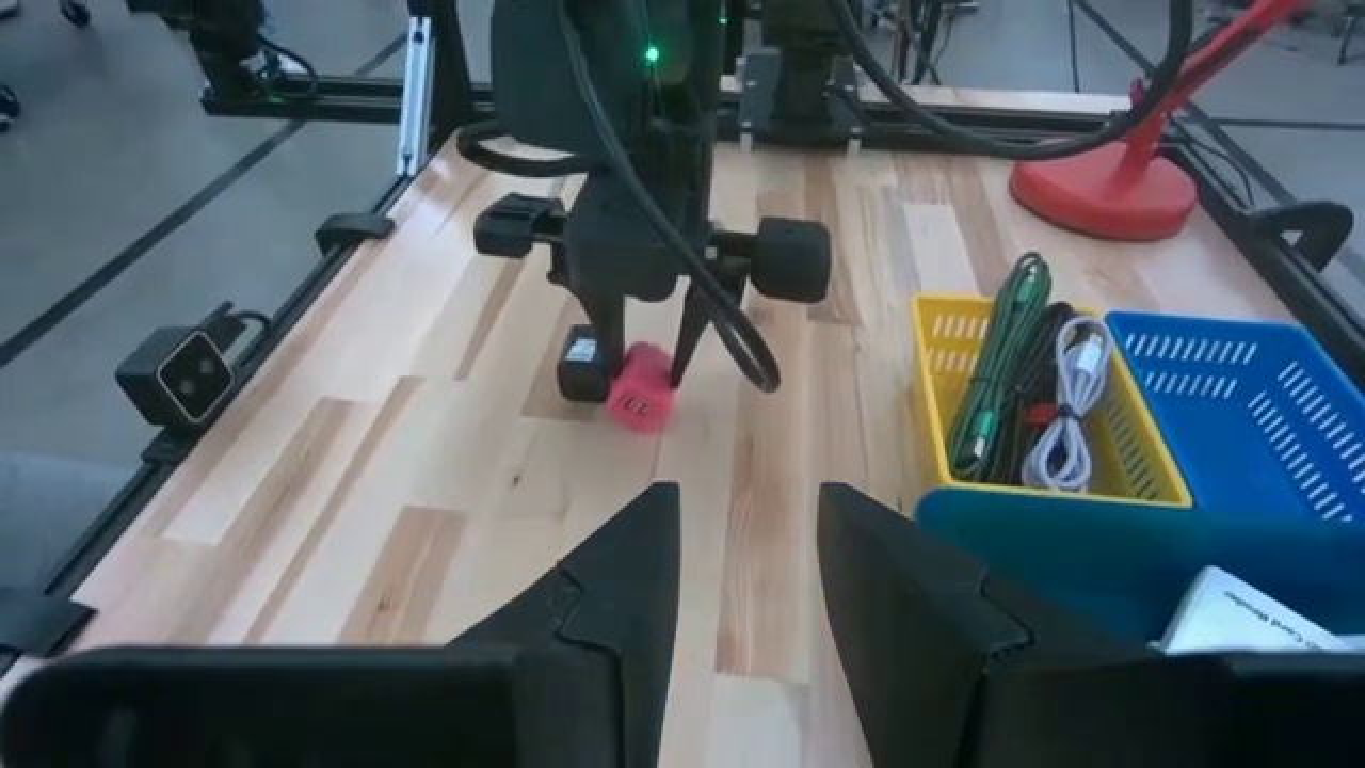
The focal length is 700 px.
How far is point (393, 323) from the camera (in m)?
0.490
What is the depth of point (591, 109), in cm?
24.9
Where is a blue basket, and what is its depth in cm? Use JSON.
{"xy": [1259, 406], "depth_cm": 41.8}
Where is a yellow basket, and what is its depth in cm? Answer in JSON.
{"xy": [1135, 478], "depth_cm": 34.6}
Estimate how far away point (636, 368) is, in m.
0.414
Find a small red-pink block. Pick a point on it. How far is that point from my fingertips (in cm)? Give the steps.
Where the fingertips would meet: pixel (752, 507), depth ≈ 10.9 cm
Small red-pink block: pixel (643, 391), depth ≈ 40.5 cm
Ahead = object depth - fingertip depth = 40.5 - 10.9 = 29.6 cm
Right of the fingertips ≈ -3.5 cm
Down from the fingertips ≈ -1.7 cm
Distance = sqrt(ahead^2 + right^2 + down^2) = sqrt(29.6^2 + (-3.5)^2 + (-1.7)^2) = 29.9 cm
